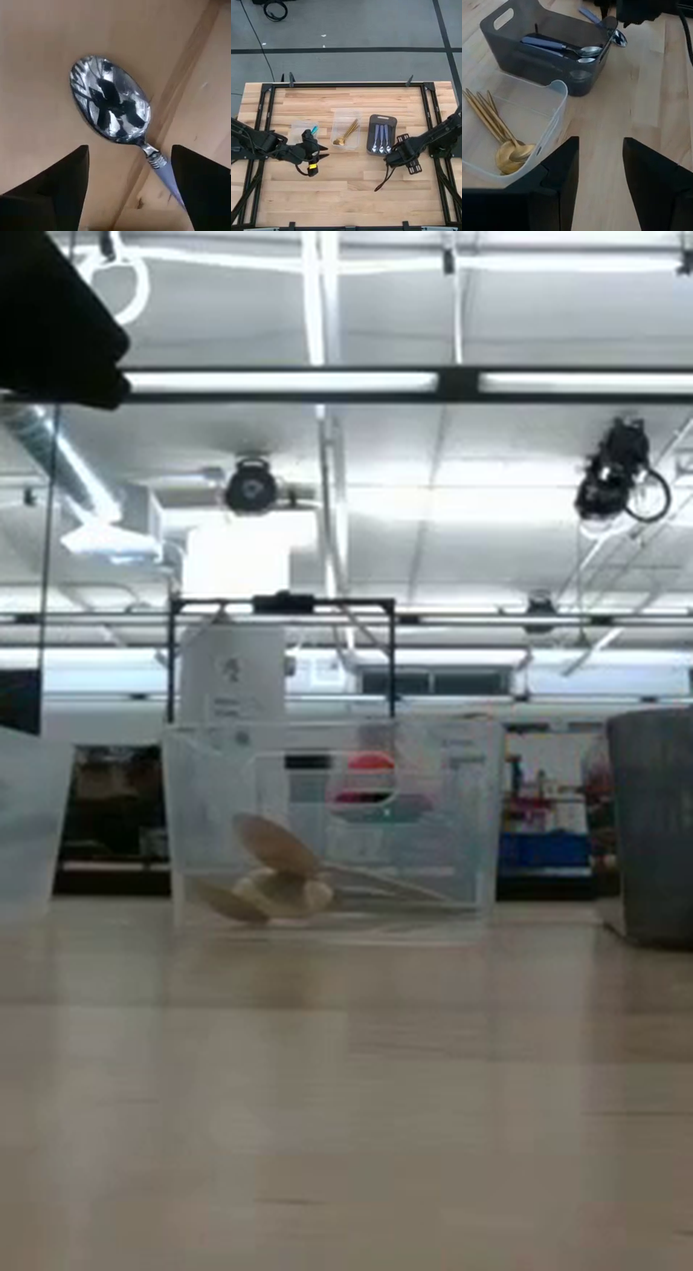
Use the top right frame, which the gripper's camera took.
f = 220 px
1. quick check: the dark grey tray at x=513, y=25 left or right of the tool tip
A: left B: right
A
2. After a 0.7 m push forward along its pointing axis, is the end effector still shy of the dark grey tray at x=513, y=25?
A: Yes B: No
B
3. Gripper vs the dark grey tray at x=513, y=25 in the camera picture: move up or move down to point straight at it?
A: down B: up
B
